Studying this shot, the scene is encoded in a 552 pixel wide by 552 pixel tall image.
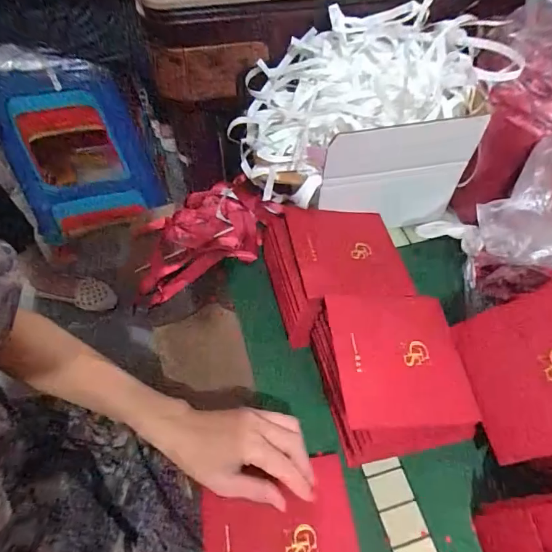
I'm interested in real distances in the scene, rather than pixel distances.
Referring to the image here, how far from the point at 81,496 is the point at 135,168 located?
807mm

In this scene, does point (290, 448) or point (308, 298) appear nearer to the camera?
point (290, 448)

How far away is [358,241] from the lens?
51.4cm

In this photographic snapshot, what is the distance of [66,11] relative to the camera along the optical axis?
0.779 m

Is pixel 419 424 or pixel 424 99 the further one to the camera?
pixel 424 99

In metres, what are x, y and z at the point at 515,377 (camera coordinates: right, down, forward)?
(0.234, 0.099, 0.395)

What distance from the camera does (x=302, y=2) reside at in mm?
460

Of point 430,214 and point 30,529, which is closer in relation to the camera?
point 30,529

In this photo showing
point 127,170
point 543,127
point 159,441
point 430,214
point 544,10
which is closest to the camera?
point 159,441

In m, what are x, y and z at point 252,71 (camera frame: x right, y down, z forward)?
(-0.029, -0.253, 0.503)

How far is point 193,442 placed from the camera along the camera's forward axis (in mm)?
365

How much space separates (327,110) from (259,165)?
99 mm

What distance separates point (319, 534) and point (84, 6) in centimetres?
94.6

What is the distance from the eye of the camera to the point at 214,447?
35.9cm

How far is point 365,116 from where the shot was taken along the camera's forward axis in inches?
17.55

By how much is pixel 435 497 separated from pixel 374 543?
7.7cm

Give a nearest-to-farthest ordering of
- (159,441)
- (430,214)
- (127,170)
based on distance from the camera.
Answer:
(159,441) → (430,214) → (127,170)

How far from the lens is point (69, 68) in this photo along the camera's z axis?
81.2 cm

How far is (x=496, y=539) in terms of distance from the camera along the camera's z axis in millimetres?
369

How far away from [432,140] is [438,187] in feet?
0.280

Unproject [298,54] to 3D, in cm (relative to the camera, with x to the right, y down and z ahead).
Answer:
(2.7, -26.8, 49.2)

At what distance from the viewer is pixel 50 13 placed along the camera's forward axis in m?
0.778

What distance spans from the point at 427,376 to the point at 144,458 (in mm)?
358
